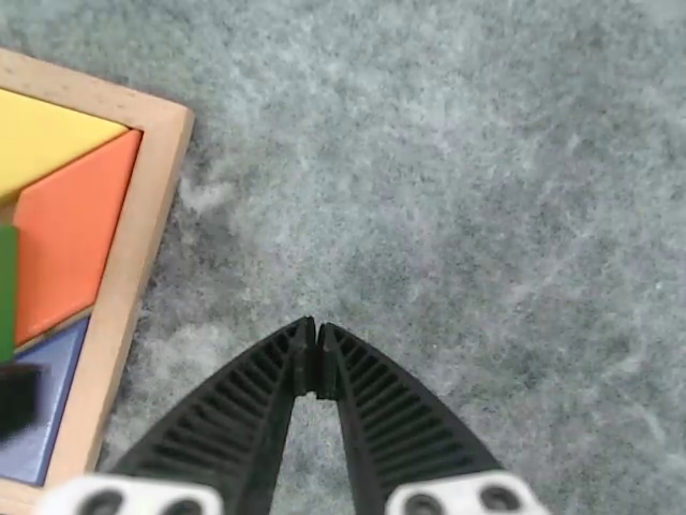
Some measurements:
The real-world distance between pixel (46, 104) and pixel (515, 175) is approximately 13.5 cm.
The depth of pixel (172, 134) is 13.4 cm.
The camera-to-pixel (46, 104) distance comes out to 12.9 cm.
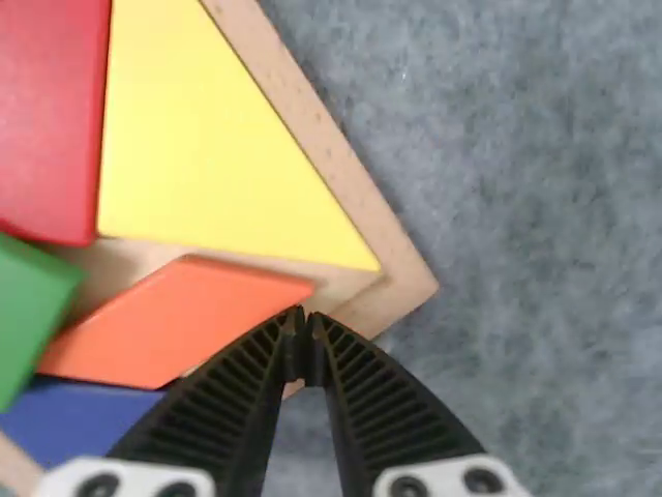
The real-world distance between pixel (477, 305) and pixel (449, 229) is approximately 2.6 cm.
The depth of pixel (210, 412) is 8.9 cm.
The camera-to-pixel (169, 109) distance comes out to 10.6 cm.
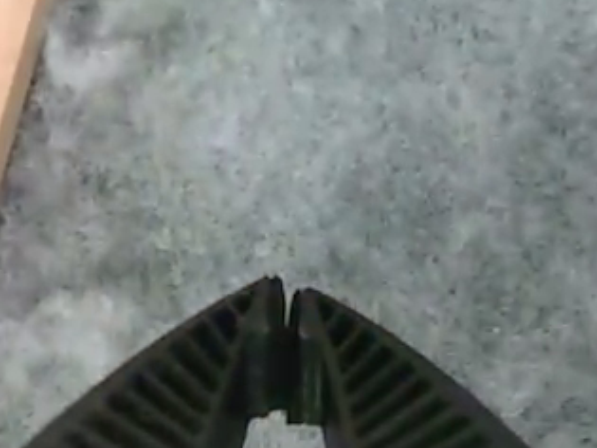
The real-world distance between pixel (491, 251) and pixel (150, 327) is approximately 6.1 cm.
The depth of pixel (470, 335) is 15.1 cm.
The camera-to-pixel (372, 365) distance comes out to 11.3 cm.
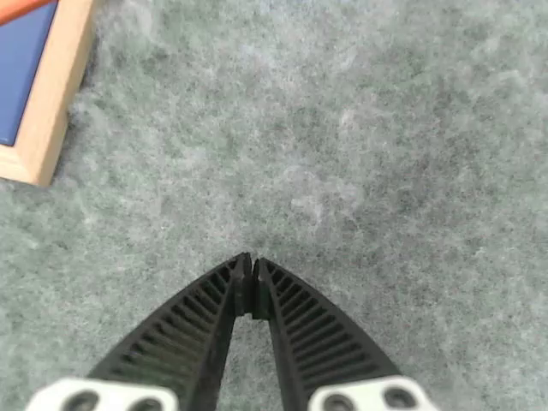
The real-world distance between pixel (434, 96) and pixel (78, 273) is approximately 14.5 cm.
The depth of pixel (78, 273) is 12.9 cm.
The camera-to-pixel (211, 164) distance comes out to 13.8 cm.
